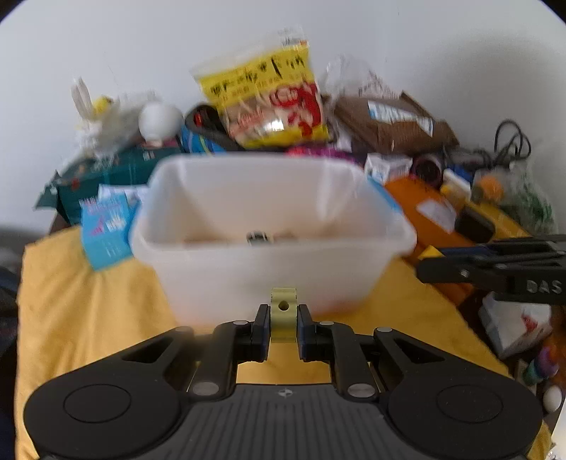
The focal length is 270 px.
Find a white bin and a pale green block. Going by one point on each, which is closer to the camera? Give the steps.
White bin: pixel (272, 226), depth ≈ 39.3 cm
Pale green block: pixel (283, 313), depth ≈ 12.7 cm
Depths: 12.7 < 39.3
Closer to the camera: pale green block
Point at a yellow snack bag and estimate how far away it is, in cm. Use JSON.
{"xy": [269, 99], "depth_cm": 46.7}
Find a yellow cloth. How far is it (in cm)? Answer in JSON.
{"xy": [88, 318], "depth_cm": 25.3}
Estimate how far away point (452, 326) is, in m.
0.311
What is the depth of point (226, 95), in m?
0.480
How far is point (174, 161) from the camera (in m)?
0.291
